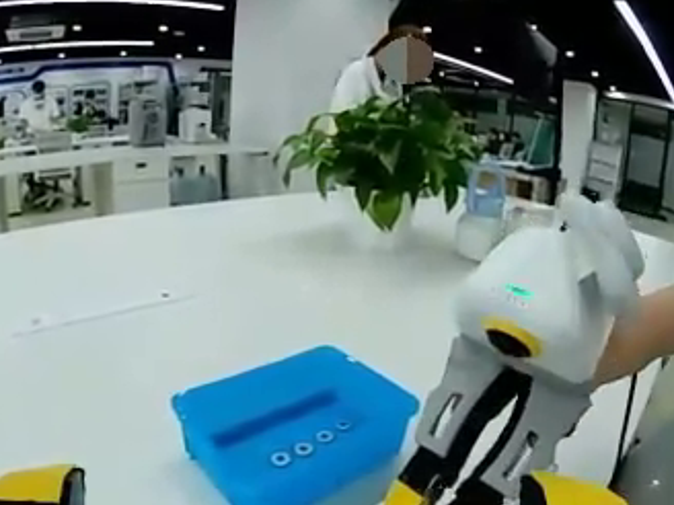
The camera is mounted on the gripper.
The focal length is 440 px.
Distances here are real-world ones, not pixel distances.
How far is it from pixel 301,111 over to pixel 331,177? 250.3 cm
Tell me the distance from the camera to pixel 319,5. 298.7 cm
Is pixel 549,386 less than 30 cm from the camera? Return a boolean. True
